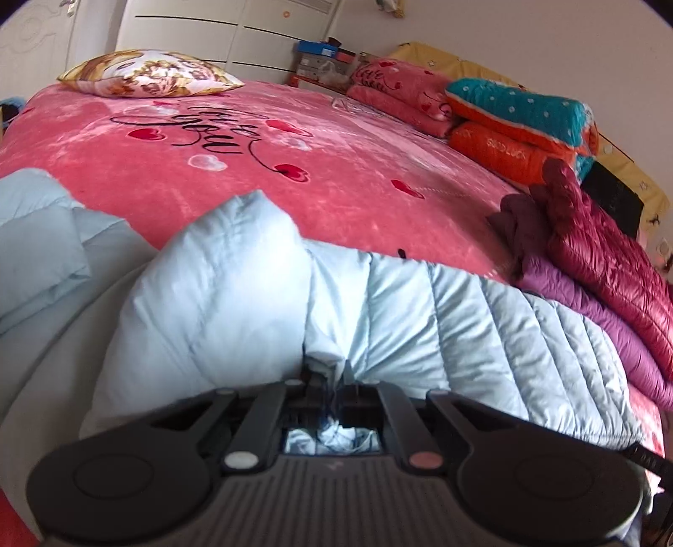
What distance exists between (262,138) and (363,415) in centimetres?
42.5

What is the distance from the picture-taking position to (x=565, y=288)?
32.2 centimetres

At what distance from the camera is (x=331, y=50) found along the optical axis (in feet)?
5.782

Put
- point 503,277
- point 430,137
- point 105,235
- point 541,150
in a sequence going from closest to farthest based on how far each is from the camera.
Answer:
point 105,235, point 503,277, point 541,150, point 430,137

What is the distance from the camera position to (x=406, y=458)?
0.060m

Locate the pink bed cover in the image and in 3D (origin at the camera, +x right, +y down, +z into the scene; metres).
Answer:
[295, 168], at (-0.048, -0.151, 0.353)

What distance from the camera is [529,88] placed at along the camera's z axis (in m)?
1.222

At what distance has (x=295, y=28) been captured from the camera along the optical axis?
173.6cm

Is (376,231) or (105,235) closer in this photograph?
(105,235)

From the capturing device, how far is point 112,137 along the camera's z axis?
0.903 ft

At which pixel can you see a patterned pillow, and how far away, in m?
(151, 73), 0.397 m

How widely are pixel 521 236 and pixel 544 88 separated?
5.221 feet

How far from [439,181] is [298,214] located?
1.390ft

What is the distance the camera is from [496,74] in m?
1.283

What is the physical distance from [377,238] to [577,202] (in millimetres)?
326

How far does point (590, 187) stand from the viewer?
3.078 ft

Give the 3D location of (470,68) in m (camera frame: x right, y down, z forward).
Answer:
(0.785, -1.319, 1.349)

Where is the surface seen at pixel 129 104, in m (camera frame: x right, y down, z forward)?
(-0.369, -0.344, 0.395)

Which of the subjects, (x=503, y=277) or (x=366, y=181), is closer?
(x=503, y=277)
